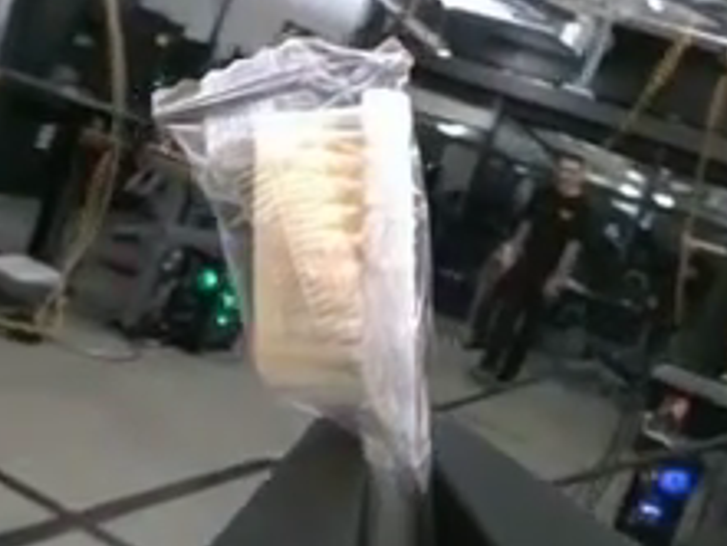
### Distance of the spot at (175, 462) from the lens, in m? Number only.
3.27

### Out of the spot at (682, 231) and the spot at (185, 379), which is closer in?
spot at (185, 379)

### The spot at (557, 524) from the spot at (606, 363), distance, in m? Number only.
5.05

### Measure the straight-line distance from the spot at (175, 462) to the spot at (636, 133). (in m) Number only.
2.81

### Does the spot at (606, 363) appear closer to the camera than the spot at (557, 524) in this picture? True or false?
false

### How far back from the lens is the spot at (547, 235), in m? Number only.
4.96

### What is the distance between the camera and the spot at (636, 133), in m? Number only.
5.01

